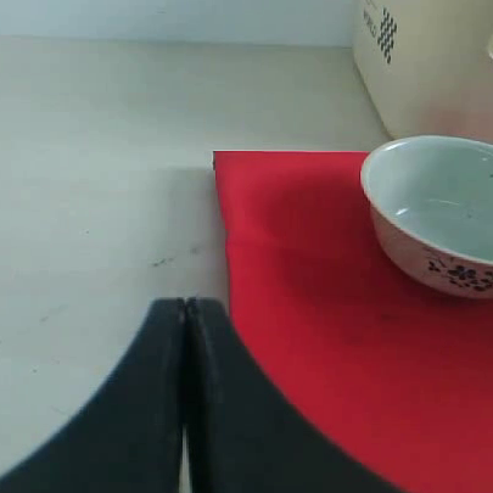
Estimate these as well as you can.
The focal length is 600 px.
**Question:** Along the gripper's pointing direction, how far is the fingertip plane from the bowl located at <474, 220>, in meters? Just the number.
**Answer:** 0.262

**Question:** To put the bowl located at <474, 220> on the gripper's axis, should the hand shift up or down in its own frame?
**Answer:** down

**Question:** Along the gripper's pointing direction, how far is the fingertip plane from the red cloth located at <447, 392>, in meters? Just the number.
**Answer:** 0.146

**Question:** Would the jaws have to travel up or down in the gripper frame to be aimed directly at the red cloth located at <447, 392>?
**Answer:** down

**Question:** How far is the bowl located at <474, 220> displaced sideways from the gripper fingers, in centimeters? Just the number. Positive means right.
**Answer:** 18.9

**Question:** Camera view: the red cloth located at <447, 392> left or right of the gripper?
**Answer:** right

